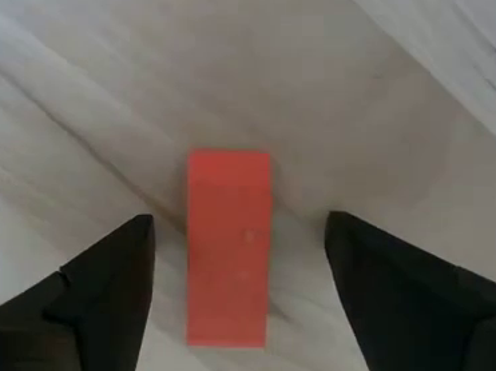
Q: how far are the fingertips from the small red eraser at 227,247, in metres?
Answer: ~0.020 m
